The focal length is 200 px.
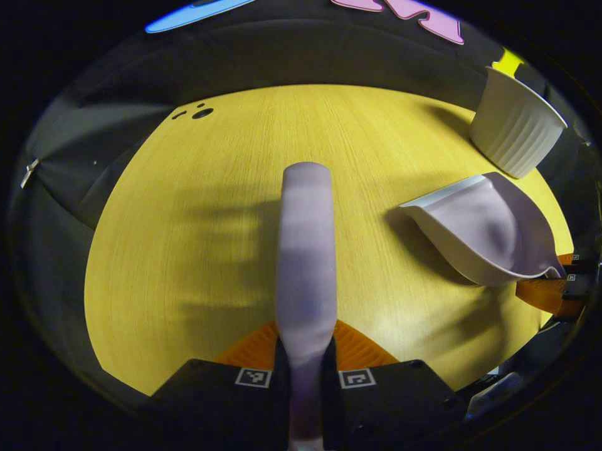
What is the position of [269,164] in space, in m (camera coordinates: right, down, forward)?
(-0.039, -0.086, 0.236)

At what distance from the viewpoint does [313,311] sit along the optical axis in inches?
3.86

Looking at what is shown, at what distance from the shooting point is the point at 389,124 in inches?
11.29

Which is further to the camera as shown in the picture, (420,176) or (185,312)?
(420,176)

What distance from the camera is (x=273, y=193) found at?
0.216 meters

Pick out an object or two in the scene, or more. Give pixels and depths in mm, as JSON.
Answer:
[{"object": "tabletop", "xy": [184, 250], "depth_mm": 184}]

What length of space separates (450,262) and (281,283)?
0.564 feet

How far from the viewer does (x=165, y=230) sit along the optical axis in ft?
0.643

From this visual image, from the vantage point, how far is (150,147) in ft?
0.958

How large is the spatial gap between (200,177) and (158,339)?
0.752 ft

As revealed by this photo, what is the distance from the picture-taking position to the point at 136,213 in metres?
0.211

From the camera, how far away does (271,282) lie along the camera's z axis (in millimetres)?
170

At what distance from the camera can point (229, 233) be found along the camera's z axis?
19.3cm

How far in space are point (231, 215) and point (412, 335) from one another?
0.227m

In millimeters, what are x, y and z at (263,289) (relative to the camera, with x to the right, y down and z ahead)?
(-34, 64, 167)

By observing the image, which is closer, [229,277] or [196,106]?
[229,277]

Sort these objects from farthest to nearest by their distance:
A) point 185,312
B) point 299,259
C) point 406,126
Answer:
point 406,126 > point 185,312 > point 299,259

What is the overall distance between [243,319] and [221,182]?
0.576ft
